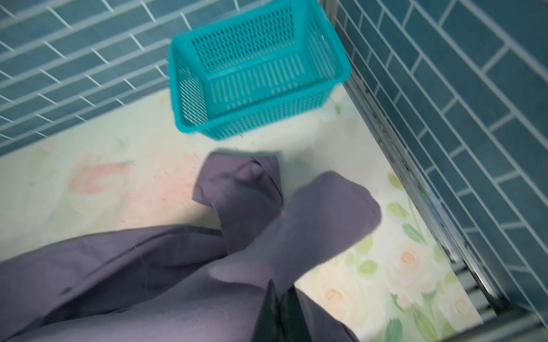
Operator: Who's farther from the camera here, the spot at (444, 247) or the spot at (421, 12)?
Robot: spot at (444, 247)
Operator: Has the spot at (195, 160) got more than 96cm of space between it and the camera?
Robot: no
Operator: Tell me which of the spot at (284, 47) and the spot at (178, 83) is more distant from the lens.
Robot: spot at (284, 47)
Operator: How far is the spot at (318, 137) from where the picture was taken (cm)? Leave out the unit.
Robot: 44.5
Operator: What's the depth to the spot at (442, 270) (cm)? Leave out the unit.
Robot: 33.8
